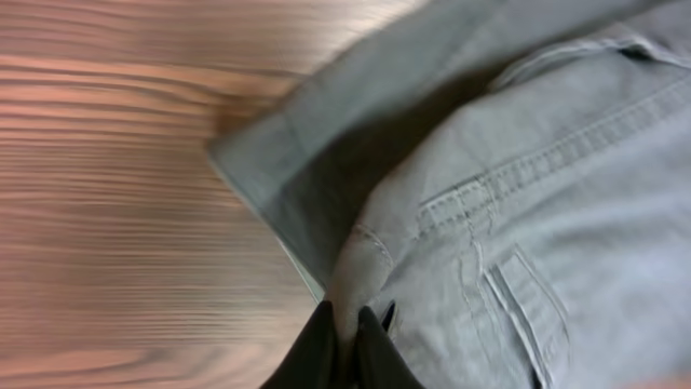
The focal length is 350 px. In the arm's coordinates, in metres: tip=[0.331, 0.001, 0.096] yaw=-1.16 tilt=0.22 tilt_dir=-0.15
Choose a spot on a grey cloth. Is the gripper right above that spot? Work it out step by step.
Grey cloth: pixel (519, 232)
Going straight down, the gripper lands at: (322, 203)
Error right in the image ≈ 0.124 m
Error up in the image ≈ -0.023 m
Image right, in the arm's axes = (cos(yaw), sin(yaw)) = (cos(-1.16), sin(-1.16)) = (0.399, -0.917)
Image up, in the arm's axes = (-sin(yaw), cos(yaw)) = (0.917, 0.399)
Move = error right · image right + error up · image up = 0.124 · (0.399, -0.917) + (-0.023) · (0.917, 0.399) = (0.028, -0.123) m
Target = tip + move = (0.331, 0.001) + (0.028, -0.123) = (0.359, -0.122) m
Distance to move = √(0.028² + (-0.123)²) = 0.126 m
Lined up (within 0.02 m)? 0.126 ≥ 0.02, so no
